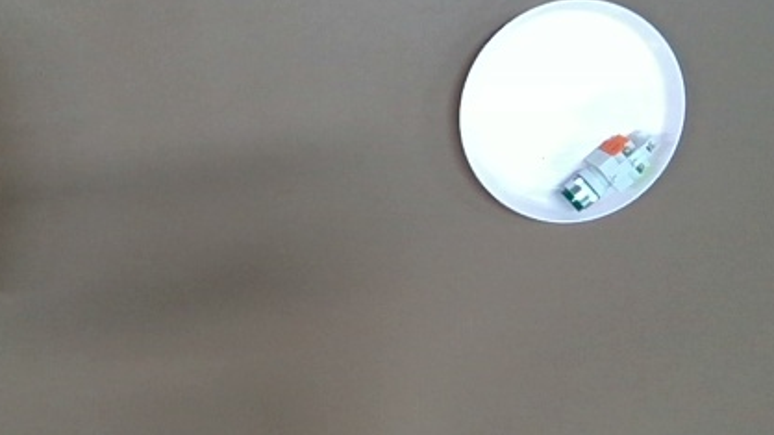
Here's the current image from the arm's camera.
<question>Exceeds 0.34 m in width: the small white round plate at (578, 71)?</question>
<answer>nope</answer>
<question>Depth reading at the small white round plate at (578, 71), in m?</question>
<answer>about 0.594 m</answer>
